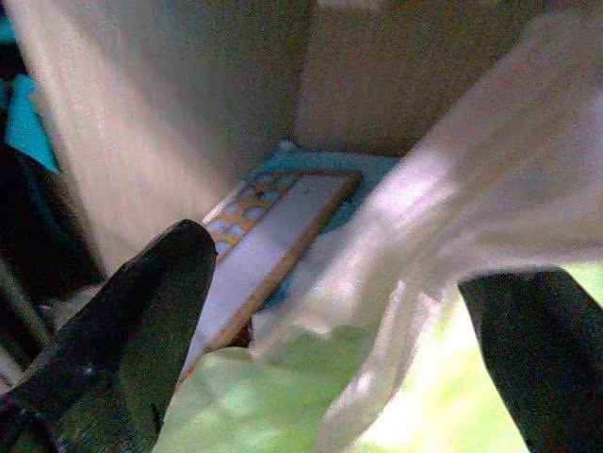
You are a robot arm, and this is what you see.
Query: Quick sanity check: the flat patterned box seen at (272,237) more than 23 centimeters out from the camera? Write 1 for yes and 0 for no.
Result: 1
Query: How far is the spot at (571,339) from me, looking through this camera?
Result: 6.5 centimeters
Query: what depth is the spot at (149,438) at
Result: 7.0 centimeters
Query: In the actual world, the flat patterned box seen at (272,237) is how far from the spot at (122,305)?
Result: 43.1 centimeters
Query: Tell me the distance between the camera and the spot at (122,305).
Result: 6.4 centimeters
Query: In this photo, does the spot at (144,399) lie less than 10 centimeters from the point the shot was taken from? Write 1 for yes and 0 for no.
Result: 1
Query: Check whether the distance from the camera to the spot at (545,431) is below 20 centimeters. Write 1 for yes and 0 for no.
Result: 1
